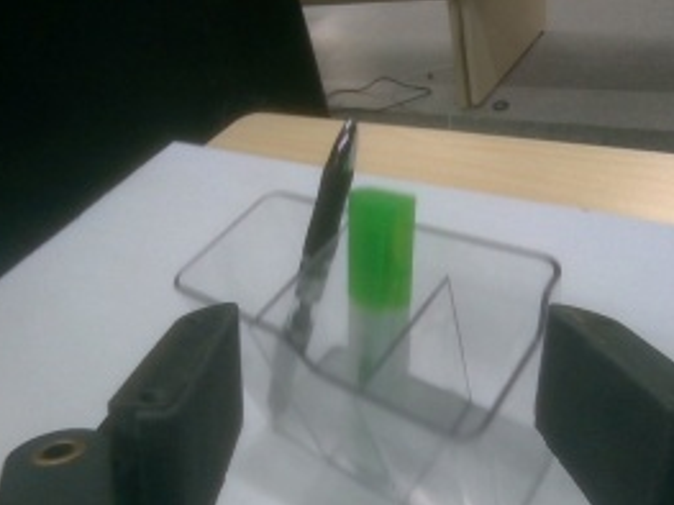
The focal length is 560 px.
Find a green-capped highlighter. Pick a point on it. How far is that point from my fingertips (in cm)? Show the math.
Where the fingertips would meet: pixel (384, 337), depth ≈ 11.2 cm
Green-capped highlighter: pixel (380, 208), depth ≈ 18.9 cm
Forward = object depth − fingertip depth = 18.9 − 11.2 = 7.7 cm
Right of the fingertips ≈ 0.5 cm
Down from the fingertips ≈ -3.9 cm
Total distance = √(forward² + right² + down²) = √(7.7² + 0.5² + (-3.9)²) = 8.6 cm
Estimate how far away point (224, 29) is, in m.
1.252
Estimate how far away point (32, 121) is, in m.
1.000
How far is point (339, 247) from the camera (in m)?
0.212
